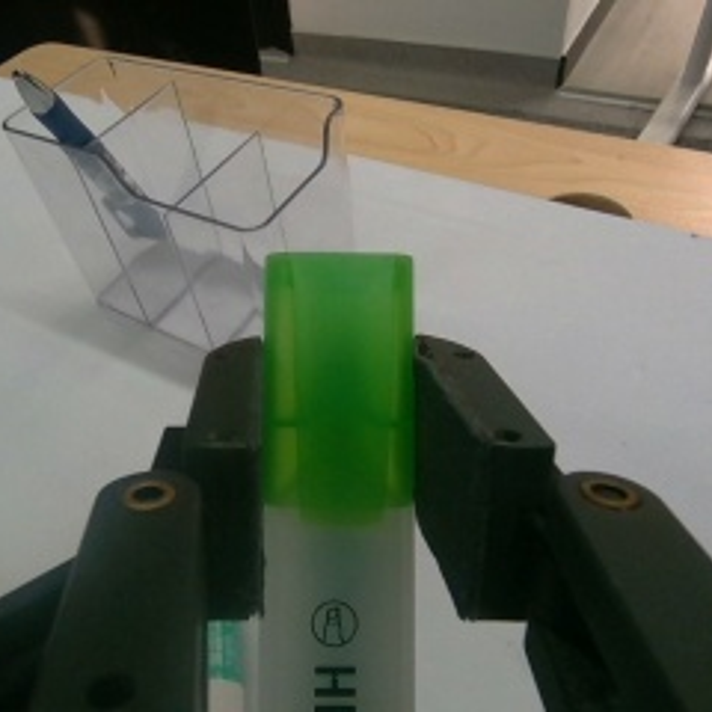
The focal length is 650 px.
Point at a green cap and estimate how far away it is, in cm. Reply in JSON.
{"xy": [336, 295], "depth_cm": 9.4}
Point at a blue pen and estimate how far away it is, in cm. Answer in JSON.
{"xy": [140, 218], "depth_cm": 23.9}
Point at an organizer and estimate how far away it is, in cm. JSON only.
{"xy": [218, 188], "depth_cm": 24.5}
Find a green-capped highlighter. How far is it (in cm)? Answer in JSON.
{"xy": [336, 624], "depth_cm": 9.2}
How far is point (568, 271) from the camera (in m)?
0.291
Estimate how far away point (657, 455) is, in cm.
22.6
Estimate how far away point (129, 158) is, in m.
0.258
